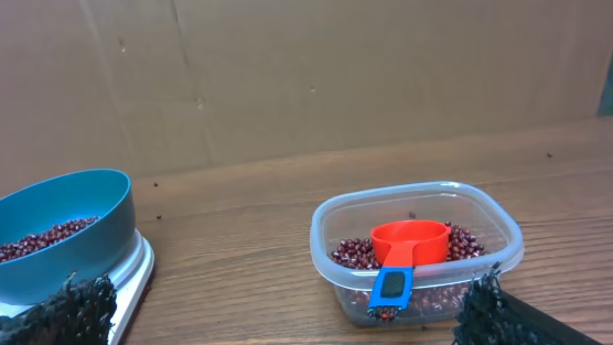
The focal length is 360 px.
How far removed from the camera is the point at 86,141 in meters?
0.613

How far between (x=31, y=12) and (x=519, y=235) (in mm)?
693

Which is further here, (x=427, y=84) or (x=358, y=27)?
(x=427, y=84)

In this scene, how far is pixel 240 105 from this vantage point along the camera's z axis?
1.939 feet

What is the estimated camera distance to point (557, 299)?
30.1 cm

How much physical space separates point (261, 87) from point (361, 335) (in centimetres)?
41.2

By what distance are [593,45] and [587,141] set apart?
0.154 m

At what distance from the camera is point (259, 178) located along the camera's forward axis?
571mm

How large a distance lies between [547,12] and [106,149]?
2.449ft

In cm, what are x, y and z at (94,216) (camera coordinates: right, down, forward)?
(-25.7, 5.3, 42.0)

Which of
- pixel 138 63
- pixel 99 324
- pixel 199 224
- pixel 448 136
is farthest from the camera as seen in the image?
pixel 448 136

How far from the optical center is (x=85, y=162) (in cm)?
63.0

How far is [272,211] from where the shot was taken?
477 mm

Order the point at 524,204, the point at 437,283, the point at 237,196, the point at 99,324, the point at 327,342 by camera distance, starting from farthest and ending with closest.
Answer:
the point at 237,196 → the point at 524,204 → the point at 327,342 → the point at 437,283 → the point at 99,324

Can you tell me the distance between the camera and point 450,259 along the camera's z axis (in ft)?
1.003

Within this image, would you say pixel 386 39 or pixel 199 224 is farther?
pixel 386 39

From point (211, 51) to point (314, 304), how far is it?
1.362 ft

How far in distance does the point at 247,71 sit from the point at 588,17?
1.703 feet

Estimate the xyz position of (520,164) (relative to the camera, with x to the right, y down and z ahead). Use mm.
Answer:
(294, -11, 502)

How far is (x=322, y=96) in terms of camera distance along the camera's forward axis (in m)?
0.587

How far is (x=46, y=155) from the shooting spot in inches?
24.53

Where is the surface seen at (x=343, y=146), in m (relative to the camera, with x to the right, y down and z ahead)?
(0.063, -0.046, 0.627)

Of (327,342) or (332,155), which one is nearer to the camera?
(327,342)
